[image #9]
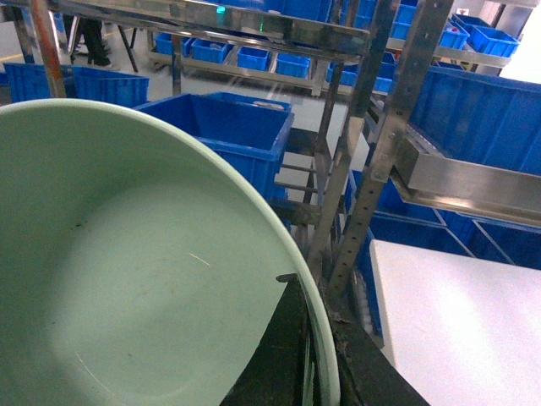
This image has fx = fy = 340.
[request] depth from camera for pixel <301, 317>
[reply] That's 7.8cm.
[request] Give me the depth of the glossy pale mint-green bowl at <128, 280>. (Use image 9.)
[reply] That's 11.7cm.
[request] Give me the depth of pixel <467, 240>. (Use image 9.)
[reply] 142.5cm, roughly.
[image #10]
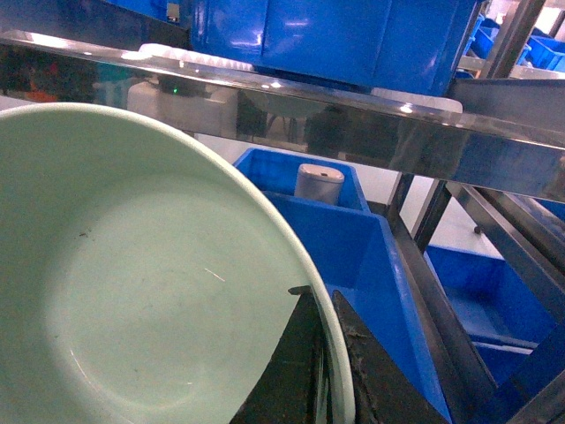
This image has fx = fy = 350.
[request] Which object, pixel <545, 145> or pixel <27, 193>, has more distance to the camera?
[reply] I think pixel <545, 145>.
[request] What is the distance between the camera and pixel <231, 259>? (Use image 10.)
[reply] It's about 10.7cm away.
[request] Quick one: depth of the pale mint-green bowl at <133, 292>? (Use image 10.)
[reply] The depth is 11.7cm.
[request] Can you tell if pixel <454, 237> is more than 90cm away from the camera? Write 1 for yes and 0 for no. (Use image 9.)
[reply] 1
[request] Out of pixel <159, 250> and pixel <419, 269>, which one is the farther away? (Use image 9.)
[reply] Pixel <419, 269> is the more distant one.
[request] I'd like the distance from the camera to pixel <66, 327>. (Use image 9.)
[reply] Approximately 11.8cm.
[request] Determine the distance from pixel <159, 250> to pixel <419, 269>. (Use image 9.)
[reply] I'd say 64.8cm.
